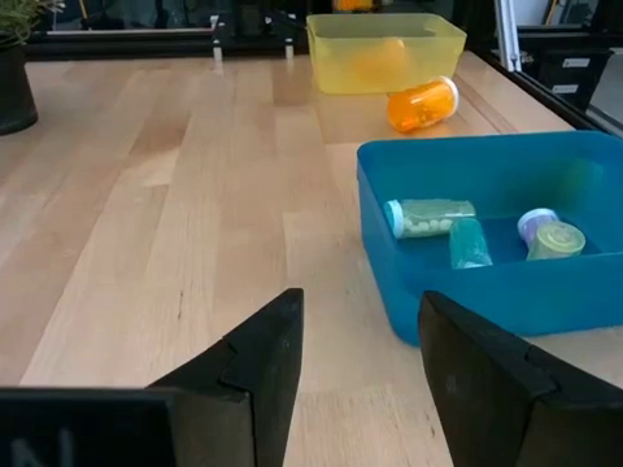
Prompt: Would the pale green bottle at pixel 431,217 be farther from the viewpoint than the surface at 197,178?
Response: No

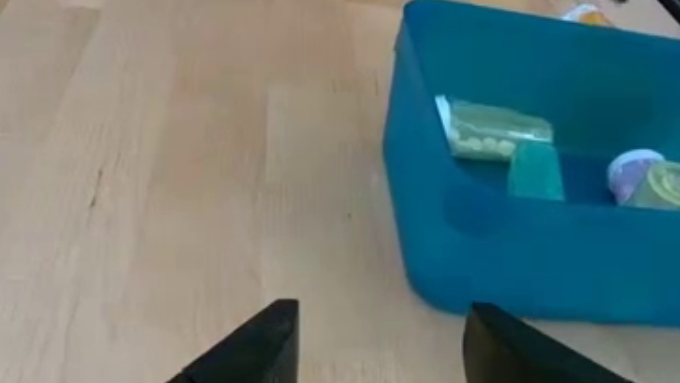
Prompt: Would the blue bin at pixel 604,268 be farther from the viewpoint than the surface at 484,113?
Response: No

